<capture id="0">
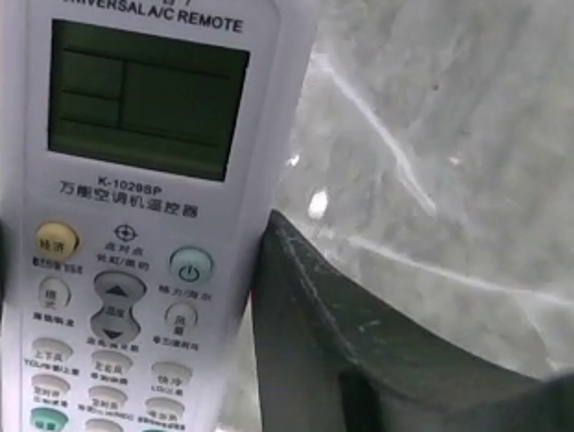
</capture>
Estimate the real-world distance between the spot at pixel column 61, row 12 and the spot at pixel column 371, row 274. about 0.138 metres
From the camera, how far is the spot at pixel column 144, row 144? about 0.117 metres
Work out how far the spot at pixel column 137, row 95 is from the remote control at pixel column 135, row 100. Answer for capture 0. about 0.001 metres
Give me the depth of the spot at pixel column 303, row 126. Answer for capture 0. about 0.194 metres
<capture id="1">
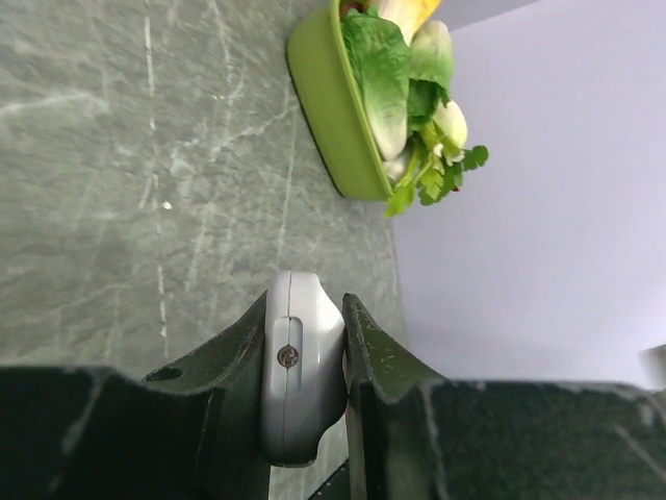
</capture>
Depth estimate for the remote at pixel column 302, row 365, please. about 0.100 metres
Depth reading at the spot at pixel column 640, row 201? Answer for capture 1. about 0.681 metres
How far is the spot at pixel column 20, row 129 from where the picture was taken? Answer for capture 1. about 0.197 metres
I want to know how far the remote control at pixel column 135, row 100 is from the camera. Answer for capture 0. about 0.112 metres
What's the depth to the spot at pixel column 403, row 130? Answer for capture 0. about 0.199 metres
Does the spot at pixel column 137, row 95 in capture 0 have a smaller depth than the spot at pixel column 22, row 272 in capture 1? yep
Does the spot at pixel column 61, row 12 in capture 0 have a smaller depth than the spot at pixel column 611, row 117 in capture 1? yep
